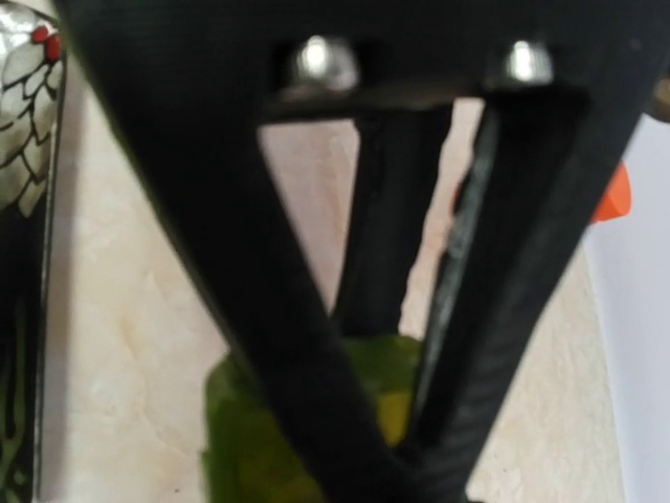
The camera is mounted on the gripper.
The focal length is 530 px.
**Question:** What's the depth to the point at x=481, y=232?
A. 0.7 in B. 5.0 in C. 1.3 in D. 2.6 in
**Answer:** D

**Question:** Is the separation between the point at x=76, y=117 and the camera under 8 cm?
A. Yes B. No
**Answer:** B

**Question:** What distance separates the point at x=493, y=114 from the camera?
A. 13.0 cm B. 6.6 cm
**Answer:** B

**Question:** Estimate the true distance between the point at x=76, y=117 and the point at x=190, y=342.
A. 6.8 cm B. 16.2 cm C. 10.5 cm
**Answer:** C

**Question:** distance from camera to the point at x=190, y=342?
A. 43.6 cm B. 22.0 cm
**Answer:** B

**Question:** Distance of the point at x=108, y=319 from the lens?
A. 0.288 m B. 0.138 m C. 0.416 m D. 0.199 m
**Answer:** D

